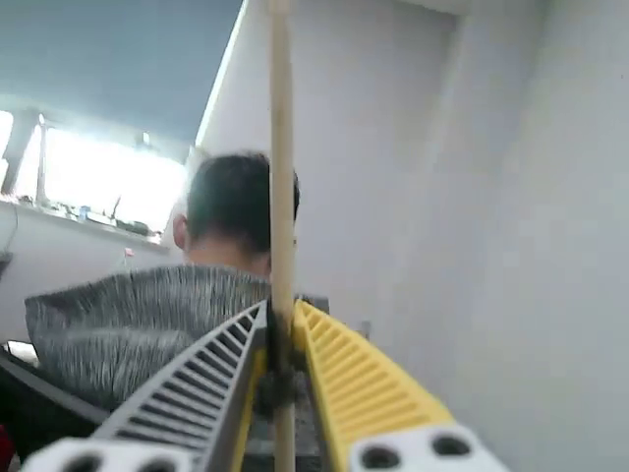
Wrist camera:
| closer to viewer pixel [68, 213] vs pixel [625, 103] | pixel [625, 103] |
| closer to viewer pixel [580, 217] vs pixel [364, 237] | pixel [580, 217] |
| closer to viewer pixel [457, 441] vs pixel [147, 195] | pixel [457, 441] |
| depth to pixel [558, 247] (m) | 1.38 |
